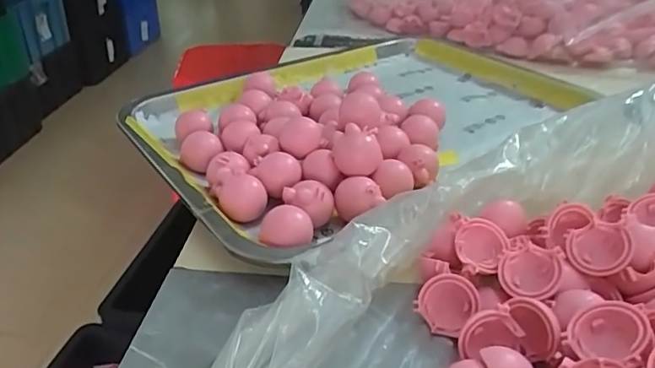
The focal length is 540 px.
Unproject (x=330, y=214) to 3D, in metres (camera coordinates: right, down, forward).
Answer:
(0.002, 0.019, 0.340)

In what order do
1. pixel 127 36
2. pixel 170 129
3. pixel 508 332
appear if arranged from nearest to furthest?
1. pixel 508 332
2. pixel 170 129
3. pixel 127 36

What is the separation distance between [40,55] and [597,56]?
191.8cm

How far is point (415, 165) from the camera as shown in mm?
362

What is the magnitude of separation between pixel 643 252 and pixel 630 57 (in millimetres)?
415

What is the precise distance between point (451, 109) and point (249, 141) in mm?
201

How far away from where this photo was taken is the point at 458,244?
0.900 feet

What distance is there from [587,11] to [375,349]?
58.2cm

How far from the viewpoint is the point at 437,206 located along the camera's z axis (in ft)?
0.951

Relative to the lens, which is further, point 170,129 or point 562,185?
point 170,129

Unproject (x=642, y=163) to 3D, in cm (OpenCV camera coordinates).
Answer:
(18.9, -1.2, 32.5)

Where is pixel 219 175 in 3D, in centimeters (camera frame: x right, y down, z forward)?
(-7.0, -0.5, 35.0)

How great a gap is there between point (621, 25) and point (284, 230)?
51.3 cm

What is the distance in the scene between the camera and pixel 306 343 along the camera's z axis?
23.4 centimetres

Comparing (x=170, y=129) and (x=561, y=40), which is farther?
(x=561, y=40)

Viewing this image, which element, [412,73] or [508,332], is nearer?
[508,332]

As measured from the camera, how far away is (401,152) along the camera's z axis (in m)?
0.366

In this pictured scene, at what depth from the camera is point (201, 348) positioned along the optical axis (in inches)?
10.15

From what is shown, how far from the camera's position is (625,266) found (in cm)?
26.0

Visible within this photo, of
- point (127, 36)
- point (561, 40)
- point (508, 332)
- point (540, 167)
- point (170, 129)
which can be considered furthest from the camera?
point (127, 36)

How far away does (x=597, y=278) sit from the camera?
0.872 ft

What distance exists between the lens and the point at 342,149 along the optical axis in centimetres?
34.7

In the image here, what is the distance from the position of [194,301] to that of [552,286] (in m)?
0.179
